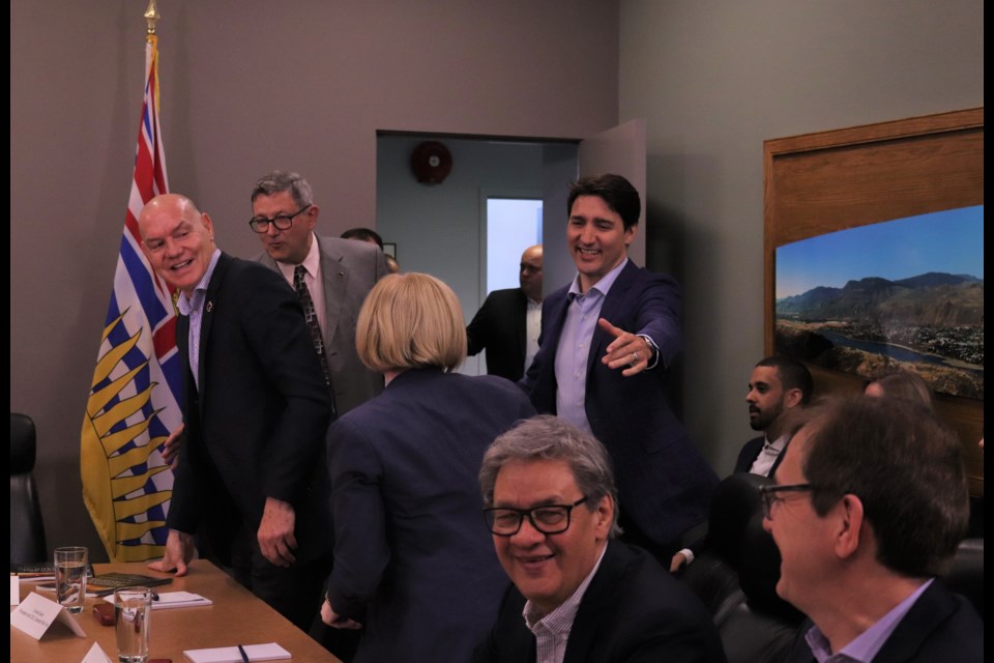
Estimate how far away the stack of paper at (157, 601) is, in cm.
255.9
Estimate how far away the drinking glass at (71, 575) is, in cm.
247.9
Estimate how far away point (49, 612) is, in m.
2.290
